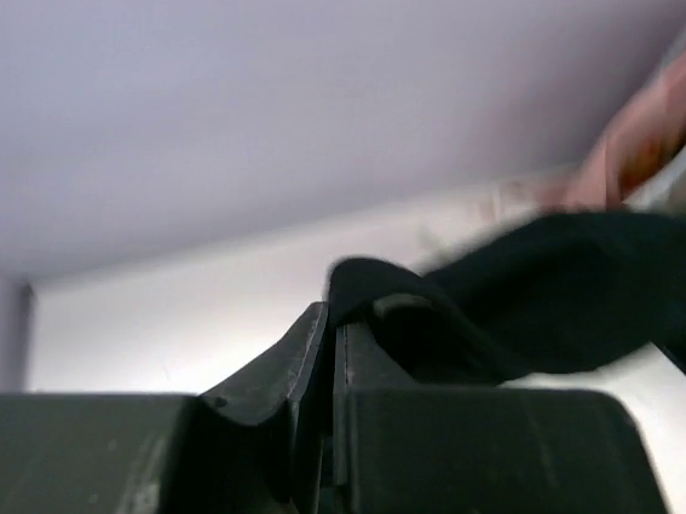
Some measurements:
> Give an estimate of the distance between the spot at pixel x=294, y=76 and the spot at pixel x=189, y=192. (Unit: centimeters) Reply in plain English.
Straight-line distance, the spot at pixel x=294, y=76 to the spot at pixel x=189, y=192: 23.6 cm.
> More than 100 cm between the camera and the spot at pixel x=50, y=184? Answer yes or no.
no
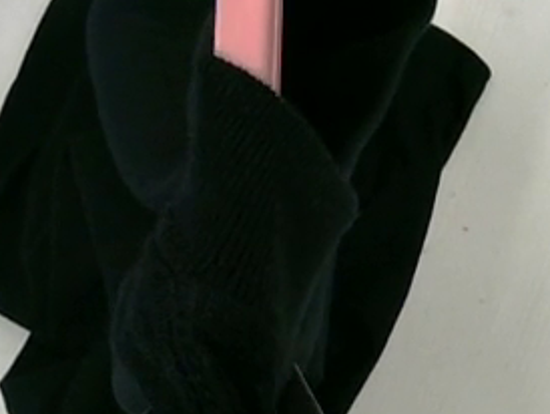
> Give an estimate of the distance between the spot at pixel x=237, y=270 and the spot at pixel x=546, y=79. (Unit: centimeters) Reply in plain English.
Straight-line distance, the spot at pixel x=237, y=270 to the spot at pixel x=546, y=79: 38.2 cm.
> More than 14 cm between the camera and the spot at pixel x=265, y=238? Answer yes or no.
no
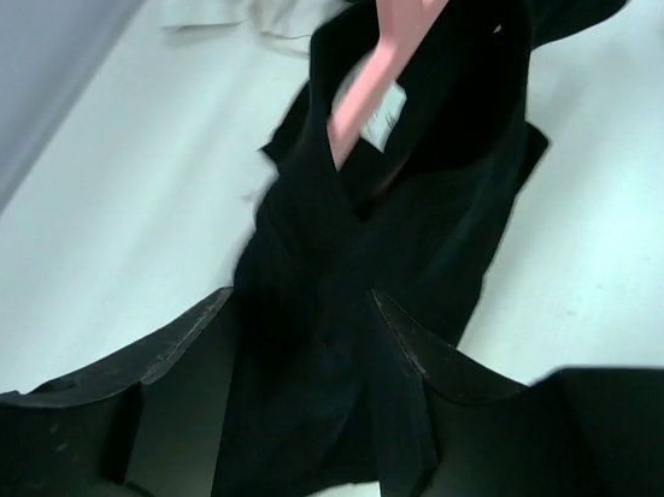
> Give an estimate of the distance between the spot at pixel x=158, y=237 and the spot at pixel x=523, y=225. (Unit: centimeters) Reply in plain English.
Straight-line distance, the spot at pixel x=158, y=237 to the spot at pixel x=523, y=225: 36.0 cm.
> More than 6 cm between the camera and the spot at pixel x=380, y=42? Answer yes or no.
yes
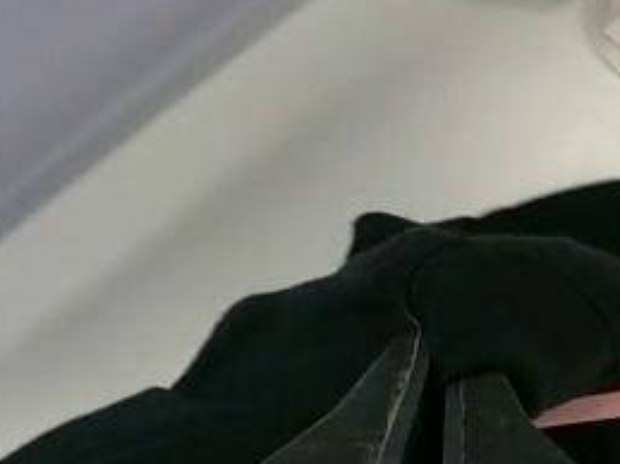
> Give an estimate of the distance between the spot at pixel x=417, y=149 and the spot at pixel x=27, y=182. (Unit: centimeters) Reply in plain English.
Straight-line distance, the spot at pixel x=417, y=149 to the spot at pixel x=27, y=182: 28.6 cm.
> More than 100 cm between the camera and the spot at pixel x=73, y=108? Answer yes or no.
no
